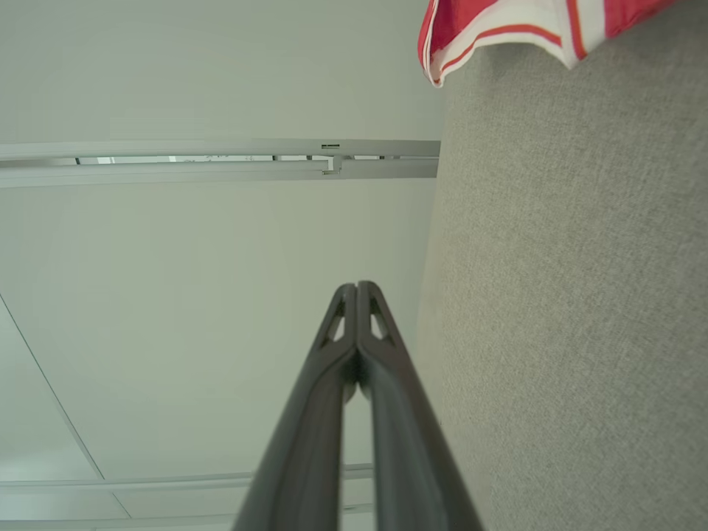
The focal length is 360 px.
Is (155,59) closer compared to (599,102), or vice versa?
(599,102)

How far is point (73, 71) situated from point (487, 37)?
0.73 meters

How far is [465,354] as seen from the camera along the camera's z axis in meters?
0.33

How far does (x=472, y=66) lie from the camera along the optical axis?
12.35 inches

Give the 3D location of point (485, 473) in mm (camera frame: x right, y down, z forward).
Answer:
(106, 168, 294)

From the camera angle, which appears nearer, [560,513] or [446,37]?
[560,513]

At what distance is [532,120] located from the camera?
22.2 cm

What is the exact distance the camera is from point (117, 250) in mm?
759

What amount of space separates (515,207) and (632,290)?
0.10 m

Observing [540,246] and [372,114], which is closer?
[540,246]

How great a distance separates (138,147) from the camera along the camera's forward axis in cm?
66.9

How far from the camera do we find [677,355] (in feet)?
0.46

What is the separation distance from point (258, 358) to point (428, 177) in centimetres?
61.0

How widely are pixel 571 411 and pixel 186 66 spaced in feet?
2.41

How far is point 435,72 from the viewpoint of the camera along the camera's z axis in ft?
0.84

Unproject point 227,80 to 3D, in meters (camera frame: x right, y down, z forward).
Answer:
(-0.226, -0.333, 0.640)

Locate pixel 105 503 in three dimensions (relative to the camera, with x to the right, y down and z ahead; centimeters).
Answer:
(-82.7, 79.3, 116.0)

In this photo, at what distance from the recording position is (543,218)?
214 mm

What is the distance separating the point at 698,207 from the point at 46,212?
94.6 cm

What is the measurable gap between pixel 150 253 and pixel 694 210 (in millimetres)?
851

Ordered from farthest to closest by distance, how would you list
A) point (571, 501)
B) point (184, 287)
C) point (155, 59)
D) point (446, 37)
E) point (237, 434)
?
point (237, 434)
point (184, 287)
point (155, 59)
point (446, 37)
point (571, 501)

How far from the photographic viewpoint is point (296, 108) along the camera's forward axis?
67.2 centimetres

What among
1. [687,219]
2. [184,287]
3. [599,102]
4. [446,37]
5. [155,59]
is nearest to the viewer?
[687,219]
